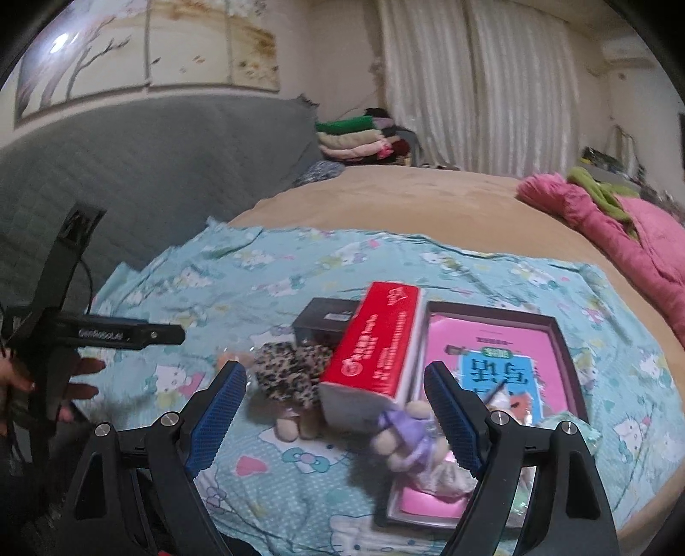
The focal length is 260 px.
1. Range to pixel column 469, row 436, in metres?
That's 0.067 m.
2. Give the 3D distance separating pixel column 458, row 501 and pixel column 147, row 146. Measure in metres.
roughly 1.059 m
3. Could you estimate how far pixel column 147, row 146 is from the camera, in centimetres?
About 58.1 cm.
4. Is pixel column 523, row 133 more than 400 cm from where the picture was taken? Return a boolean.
false
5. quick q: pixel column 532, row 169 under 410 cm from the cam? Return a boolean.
true
